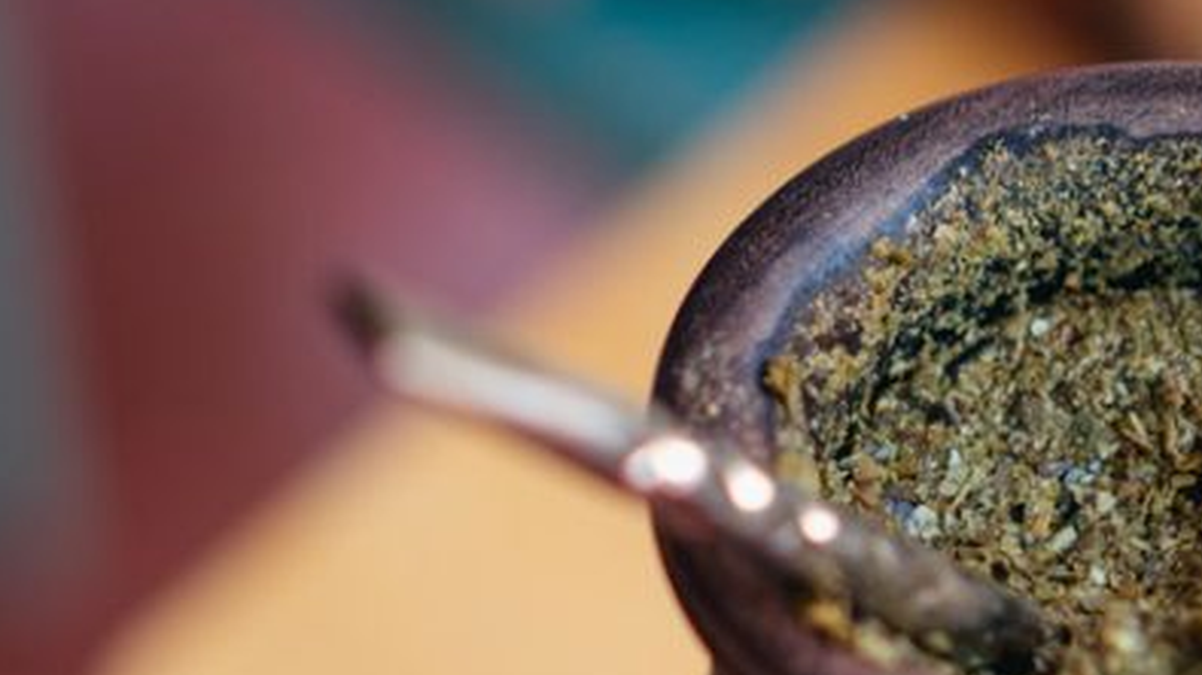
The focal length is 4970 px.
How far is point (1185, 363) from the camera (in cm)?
42.9
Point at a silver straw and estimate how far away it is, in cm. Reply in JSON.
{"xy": [689, 478], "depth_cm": 38.6}
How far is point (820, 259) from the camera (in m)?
0.42
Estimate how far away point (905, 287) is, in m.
0.42
